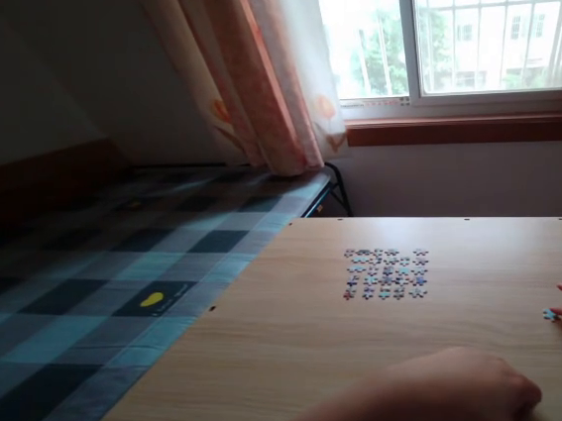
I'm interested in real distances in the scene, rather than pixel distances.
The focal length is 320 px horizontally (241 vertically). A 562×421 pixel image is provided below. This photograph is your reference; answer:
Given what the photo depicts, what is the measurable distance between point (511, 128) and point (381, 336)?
0.991 metres

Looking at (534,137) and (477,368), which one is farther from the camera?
(534,137)

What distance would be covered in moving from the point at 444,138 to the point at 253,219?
70.8 cm

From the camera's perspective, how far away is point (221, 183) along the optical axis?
4.210ft

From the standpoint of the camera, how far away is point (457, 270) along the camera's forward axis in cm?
41.4

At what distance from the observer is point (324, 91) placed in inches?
42.71

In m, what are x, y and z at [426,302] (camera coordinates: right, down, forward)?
(0.177, 0.162, 0.377)

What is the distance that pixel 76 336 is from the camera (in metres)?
0.719

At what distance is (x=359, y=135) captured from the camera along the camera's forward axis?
1.135 m

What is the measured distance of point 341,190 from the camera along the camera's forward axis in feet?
4.219

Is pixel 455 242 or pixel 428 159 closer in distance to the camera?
pixel 455 242

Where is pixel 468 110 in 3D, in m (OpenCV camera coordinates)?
(0.624, -0.487, 0.997)

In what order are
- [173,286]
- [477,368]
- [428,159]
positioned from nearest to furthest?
[477,368] → [173,286] → [428,159]

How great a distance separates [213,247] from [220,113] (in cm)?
60.8

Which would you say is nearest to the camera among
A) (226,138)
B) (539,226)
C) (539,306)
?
(539,306)

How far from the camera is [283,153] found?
3.648 feet

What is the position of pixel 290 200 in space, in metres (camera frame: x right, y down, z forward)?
(0.032, -0.043, 1.091)

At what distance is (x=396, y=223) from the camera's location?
1.946ft

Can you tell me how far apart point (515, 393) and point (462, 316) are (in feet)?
0.504

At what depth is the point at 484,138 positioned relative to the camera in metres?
0.939

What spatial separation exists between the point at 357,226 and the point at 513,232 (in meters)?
0.294

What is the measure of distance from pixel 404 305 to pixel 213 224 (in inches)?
28.73

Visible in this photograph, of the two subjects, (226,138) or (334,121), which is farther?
(226,138)
